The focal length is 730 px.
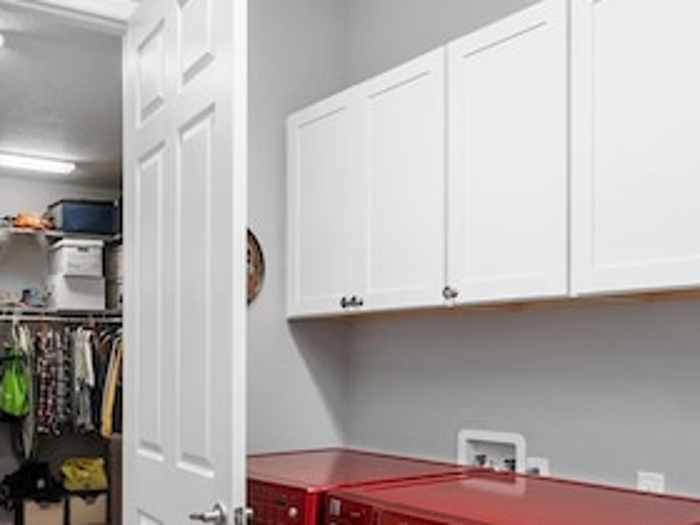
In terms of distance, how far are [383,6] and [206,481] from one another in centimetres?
207

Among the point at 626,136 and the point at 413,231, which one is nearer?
the point at 626,136

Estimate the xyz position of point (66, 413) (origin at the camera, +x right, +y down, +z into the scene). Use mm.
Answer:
(-2065, 1095, 4981)

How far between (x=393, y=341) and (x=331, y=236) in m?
0.48

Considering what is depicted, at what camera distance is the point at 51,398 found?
4.93 meters

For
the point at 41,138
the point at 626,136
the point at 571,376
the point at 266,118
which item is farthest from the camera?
the point at 41,138

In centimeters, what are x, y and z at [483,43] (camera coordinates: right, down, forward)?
(33, -58, 223)

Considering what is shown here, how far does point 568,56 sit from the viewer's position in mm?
2048

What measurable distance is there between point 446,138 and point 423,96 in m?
0.16

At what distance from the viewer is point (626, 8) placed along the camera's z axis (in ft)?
6.39

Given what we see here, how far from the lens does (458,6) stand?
9.15ft

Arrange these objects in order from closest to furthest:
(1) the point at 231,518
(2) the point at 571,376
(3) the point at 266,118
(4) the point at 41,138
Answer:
(1) the point at 231,518
(2) the point at 571,376
(3) the point at 266,118
(4) the point at 41,138

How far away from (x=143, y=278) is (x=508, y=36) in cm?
118

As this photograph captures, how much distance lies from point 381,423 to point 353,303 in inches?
22.2

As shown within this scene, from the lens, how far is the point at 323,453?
2650 mm

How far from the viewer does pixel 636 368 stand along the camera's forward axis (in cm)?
216

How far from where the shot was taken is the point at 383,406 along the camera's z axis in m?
2.80

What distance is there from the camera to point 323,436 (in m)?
2.85

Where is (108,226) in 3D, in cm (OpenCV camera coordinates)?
(-182, -28, 535)

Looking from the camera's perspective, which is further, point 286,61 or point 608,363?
point 286,61

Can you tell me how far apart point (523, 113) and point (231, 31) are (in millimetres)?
832

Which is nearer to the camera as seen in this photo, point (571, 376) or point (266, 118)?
point (571, 376)

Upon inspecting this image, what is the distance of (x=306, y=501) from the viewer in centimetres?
178
